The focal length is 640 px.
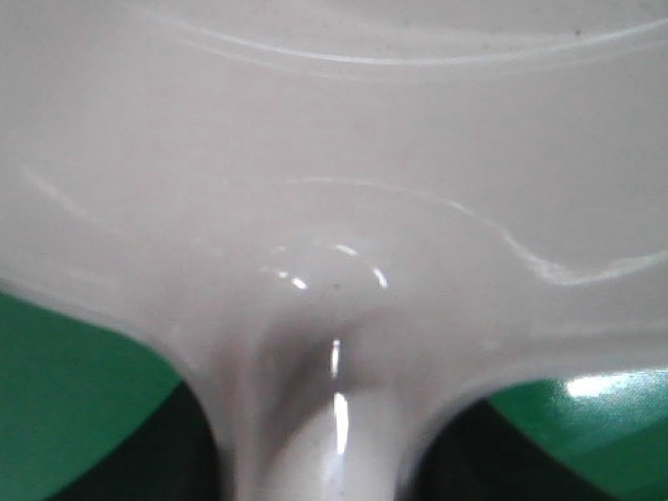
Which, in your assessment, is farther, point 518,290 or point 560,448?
point 560,448

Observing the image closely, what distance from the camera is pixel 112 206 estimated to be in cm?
11.2

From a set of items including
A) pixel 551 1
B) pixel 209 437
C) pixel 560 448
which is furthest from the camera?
pixel 560 448

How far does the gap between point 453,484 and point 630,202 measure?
6.1cm

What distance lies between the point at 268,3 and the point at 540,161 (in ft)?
0.183

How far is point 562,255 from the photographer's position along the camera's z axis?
4.34 inches

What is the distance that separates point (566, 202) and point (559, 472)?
0.169ft

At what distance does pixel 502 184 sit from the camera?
4.48 inches

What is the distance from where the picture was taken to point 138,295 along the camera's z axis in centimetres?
11.9

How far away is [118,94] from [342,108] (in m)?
0.040

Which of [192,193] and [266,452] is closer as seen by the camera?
[266,452]

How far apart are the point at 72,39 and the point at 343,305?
0.067 metres

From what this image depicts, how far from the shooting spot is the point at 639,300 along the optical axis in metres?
0.113

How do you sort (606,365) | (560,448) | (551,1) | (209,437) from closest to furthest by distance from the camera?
(209,437), (551,1), (606,365), (560,448)

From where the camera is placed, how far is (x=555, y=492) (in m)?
0.070

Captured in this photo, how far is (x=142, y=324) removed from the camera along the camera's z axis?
0.126m

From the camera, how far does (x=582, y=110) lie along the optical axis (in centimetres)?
11.4

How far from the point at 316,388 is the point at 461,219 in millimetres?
39

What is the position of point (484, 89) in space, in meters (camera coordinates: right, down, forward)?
(0.027, -0.029, 0.116)

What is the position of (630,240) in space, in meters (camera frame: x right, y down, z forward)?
(0.049, -0.002, 0.109)

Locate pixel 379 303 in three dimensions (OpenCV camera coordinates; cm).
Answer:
(0.7, 0.9, 10.9)

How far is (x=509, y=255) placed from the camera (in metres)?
0.111
